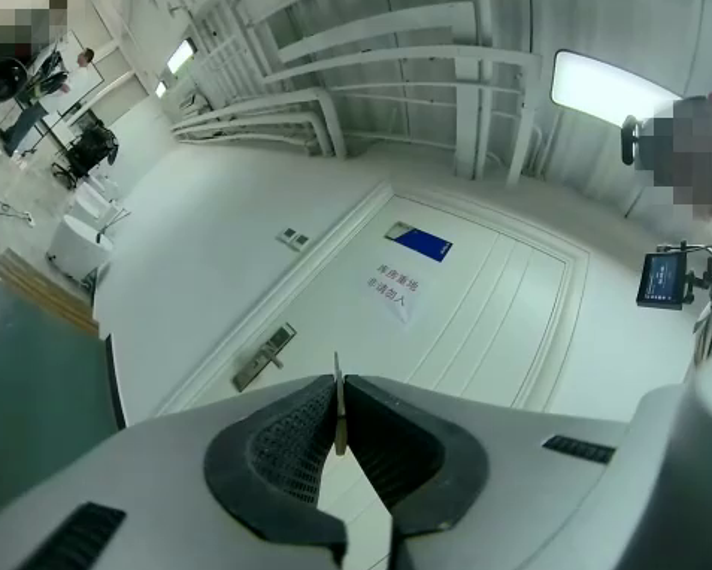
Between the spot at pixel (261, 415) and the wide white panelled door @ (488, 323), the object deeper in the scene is the wide white panelled door @ (488, 323).
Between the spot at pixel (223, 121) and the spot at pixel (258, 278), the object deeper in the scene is the spot at pixel (223, 121).
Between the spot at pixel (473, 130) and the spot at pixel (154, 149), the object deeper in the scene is the spot at pixel (154, 149).
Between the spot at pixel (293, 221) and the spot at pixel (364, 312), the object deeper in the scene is the spot at pixel (293, 221).
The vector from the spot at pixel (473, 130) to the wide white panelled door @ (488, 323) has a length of 35 inches.
